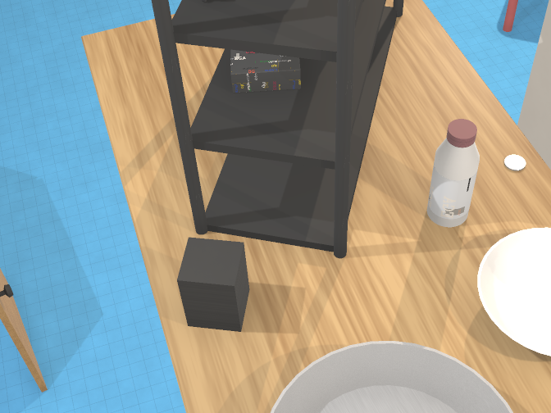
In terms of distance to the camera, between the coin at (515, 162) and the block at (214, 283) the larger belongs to the coin.
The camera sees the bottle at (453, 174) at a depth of 887 millimeters.
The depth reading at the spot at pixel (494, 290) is 882 millimeters.
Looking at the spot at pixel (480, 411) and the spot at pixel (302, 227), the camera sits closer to the spot at pixel (480, 411).
